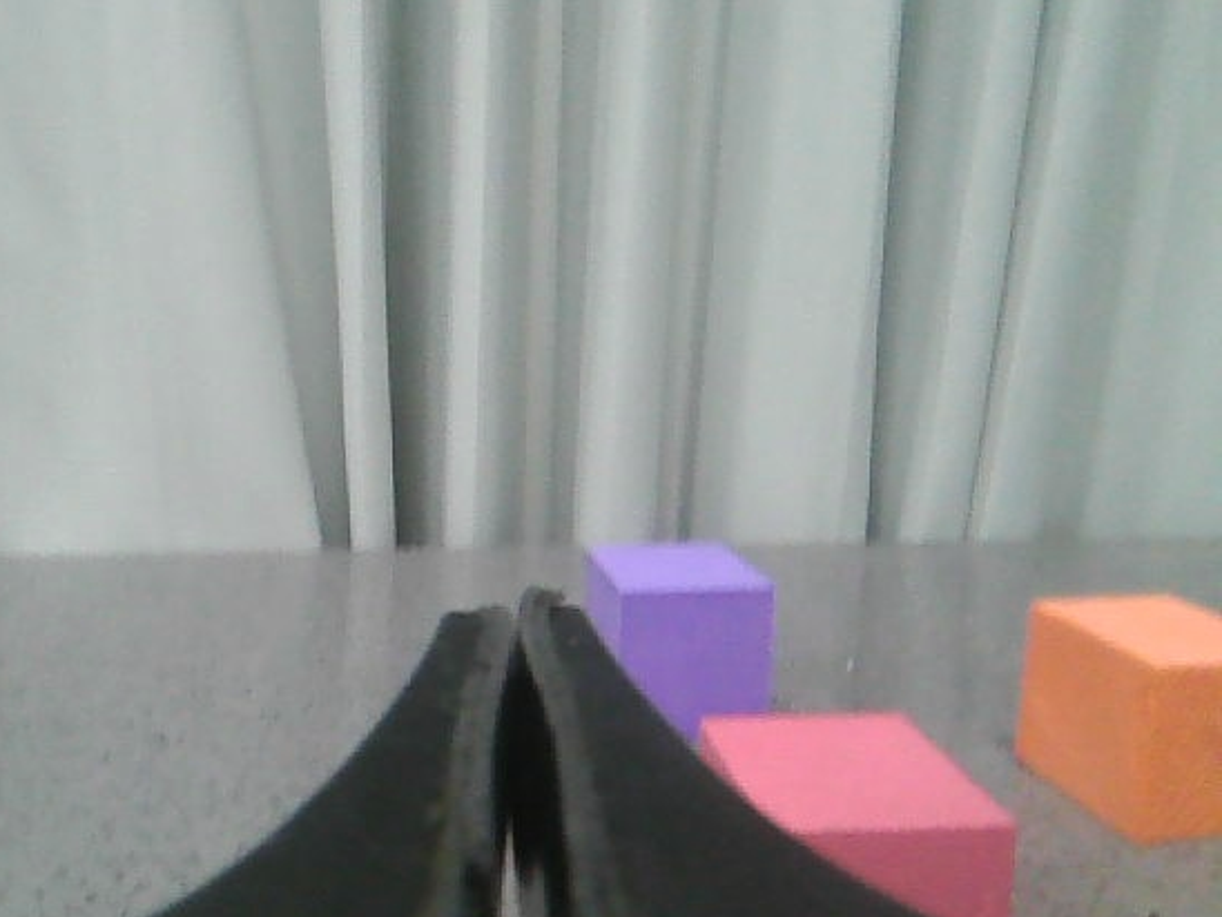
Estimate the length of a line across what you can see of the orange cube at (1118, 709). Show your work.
Physical span ≈ 8.3 cm
Edges: (1118, 596), (1118, 828)
Apparent span = 828 − 596 = 232 px
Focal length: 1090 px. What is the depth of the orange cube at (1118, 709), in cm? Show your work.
Distance = focal length × physical span / apparent span = 1090 × 8.3 / 232 = 39.0 cm
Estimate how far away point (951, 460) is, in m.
0.72
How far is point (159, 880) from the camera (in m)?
0.32
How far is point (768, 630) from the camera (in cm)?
42.1
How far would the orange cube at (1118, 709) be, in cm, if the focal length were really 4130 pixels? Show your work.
Distance = focal length × physical span / apparent span = 4130 × 8.3 / 232 = 147.8 cm
